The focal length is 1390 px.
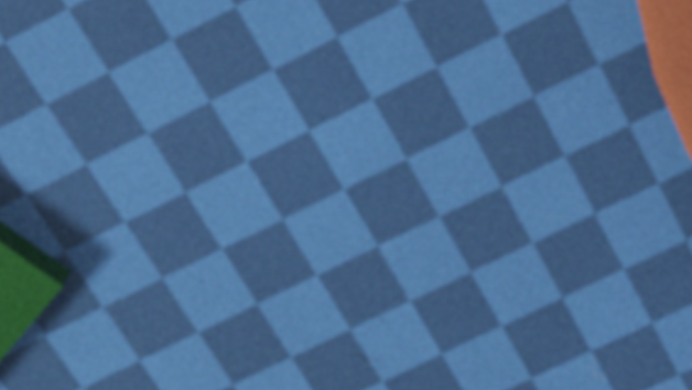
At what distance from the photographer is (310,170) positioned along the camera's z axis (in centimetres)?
23.8

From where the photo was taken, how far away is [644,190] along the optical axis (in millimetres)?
236

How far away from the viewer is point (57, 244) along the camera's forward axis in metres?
0.25

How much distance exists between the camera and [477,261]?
0.796 feet

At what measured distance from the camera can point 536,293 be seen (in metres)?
0.24
